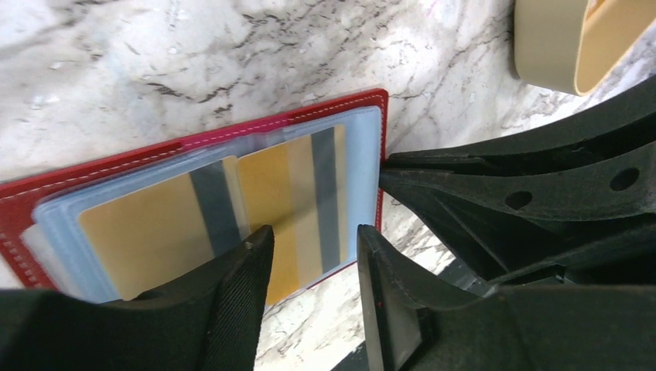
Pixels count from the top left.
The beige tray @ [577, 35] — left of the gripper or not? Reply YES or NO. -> NO.
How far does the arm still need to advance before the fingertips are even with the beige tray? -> 9.9 centimeters.
